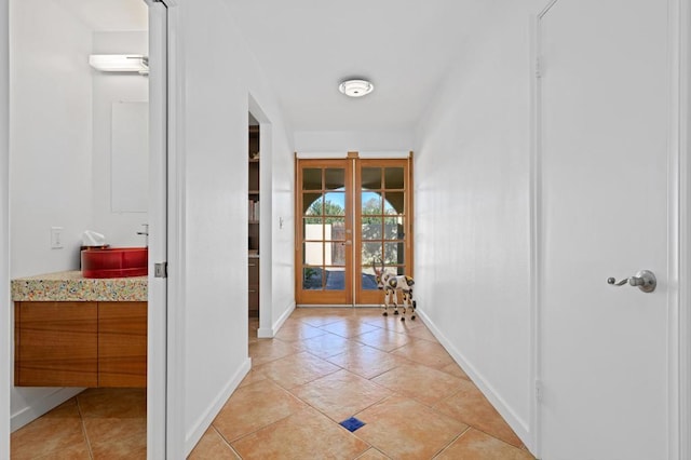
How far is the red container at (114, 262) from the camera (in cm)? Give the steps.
Endpoints: (81, 262), (148, 262)
Real span ≈ 35.8 cm
Span in the image = 148 - 81 = 67 px
Focal length ≈ 370 px
Depth = focal length * real span / span in the image = 370 * 35.8 / 67 = 197.7 cm
